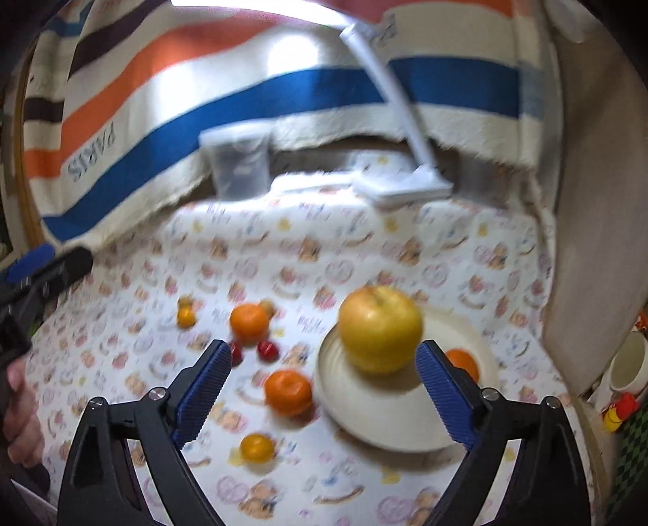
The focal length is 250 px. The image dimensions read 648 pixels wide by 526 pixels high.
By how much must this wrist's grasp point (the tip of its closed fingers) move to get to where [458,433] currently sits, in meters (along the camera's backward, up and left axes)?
(0.067, -0.018, -0.044)

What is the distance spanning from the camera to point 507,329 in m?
0.294

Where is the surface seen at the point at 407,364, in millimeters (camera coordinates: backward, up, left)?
(-243, -98, -89)

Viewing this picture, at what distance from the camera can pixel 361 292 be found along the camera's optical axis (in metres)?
0.243

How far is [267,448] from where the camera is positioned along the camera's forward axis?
15.7cm

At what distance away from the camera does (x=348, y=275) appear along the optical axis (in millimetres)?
329

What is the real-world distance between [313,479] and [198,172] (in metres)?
0.391

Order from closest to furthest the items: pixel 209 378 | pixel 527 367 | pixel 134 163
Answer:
pixel 209 378, pixel 527 367, pixel 134 163

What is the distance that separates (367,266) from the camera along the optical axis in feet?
1.052

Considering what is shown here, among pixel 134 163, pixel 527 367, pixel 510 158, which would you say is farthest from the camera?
pixel 134 163

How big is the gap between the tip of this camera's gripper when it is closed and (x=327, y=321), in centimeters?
19.2

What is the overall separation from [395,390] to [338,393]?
0.057m

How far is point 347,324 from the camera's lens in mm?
226

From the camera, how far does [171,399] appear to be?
0.205ft

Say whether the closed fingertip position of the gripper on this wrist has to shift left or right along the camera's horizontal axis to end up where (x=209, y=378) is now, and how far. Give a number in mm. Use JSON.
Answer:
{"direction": "left", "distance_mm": 45}

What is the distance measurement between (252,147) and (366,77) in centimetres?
20.0

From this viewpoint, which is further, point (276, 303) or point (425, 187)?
point (276, 303)

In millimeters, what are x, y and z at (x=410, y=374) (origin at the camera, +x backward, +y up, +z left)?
(-233, -105, -90)

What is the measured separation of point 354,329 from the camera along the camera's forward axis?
0.219 metres

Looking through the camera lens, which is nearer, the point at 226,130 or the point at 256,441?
the point at 256,441

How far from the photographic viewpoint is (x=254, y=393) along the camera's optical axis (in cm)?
22.5

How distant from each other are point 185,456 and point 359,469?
0.155 m

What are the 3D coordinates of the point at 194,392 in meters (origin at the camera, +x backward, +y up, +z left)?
(-0.070, -0.041, 0.044)

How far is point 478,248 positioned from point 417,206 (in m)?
0.105

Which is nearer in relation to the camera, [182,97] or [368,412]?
[368,412]

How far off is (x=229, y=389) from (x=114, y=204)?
32.3 cm

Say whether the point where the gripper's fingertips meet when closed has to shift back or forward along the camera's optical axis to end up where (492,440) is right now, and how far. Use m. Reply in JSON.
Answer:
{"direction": "back", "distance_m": 0.084}
